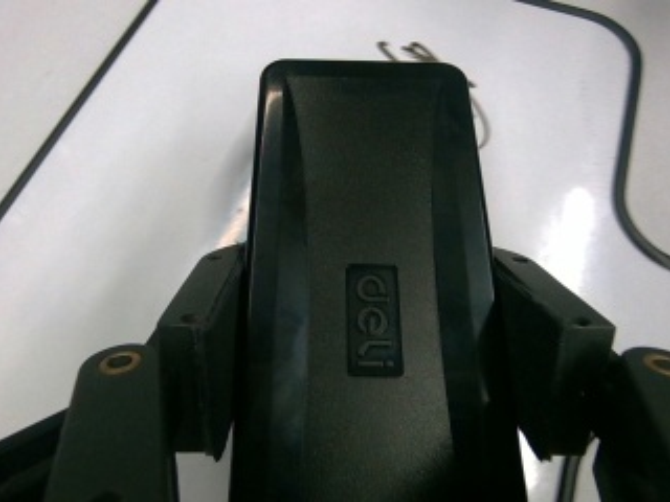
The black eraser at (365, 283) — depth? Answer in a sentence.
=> The black eraser at (365, 283) sits about 0.079 meters away.
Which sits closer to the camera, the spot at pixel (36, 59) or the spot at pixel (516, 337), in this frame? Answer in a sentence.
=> The spot at pixel (516, 337) is in front.
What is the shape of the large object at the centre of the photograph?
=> Rectangular with rounded corners
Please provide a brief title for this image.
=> Black Deli Object Held by a Gripper
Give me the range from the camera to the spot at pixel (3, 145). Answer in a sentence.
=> The camera is 0.142 meters from the spot at pixel (3, 145).
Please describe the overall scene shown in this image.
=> A black, oblong object with the word "deli" embossed on its surface is held between the two dark jaws of a gripper. Beneath it is a glossy white surface that reflects light. Dark cables run along the left and right sides, and a thin, bent, wire-like item lies behind the object.
